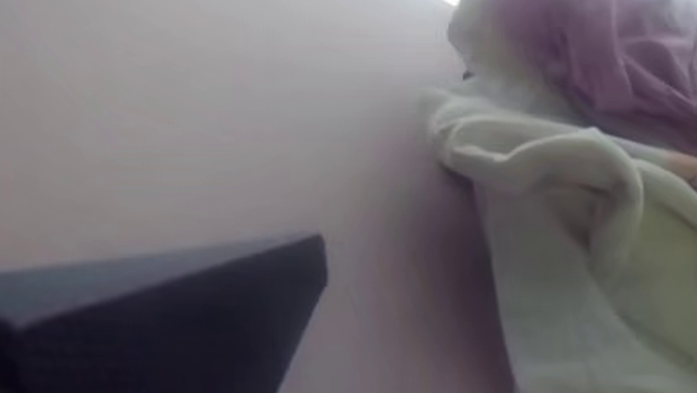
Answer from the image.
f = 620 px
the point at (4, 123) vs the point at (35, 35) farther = point at (35, 35)
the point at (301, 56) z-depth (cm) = 37
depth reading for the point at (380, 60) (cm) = 41
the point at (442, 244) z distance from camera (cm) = 29
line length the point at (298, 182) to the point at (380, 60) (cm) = 15
